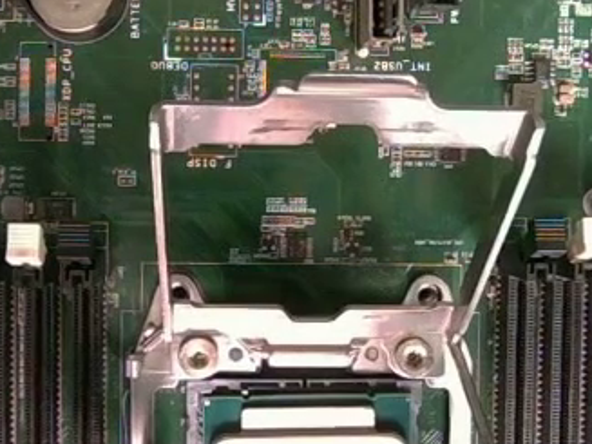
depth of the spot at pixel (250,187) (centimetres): 15.7
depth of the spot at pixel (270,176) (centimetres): 15.8
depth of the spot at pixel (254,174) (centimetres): 15.7
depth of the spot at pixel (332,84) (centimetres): 10.2
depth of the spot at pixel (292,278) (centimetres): 15.9
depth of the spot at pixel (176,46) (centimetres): 15.4
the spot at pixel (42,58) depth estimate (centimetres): 15.1
